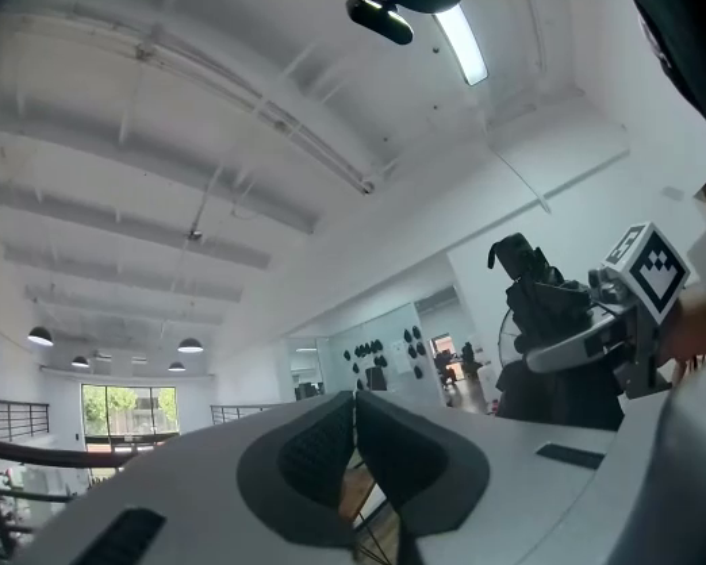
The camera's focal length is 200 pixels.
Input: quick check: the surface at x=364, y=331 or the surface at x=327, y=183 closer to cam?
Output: the surface at x=327, y=183
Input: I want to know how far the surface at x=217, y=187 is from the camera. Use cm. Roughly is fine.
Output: 203 cm
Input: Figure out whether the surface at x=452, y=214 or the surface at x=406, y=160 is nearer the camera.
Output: the surface at x=452, y=214
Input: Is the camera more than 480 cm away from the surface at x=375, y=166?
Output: no
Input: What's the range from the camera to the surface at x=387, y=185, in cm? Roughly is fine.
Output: 237 cm
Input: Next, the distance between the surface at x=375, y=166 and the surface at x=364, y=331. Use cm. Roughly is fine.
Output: 329 cm
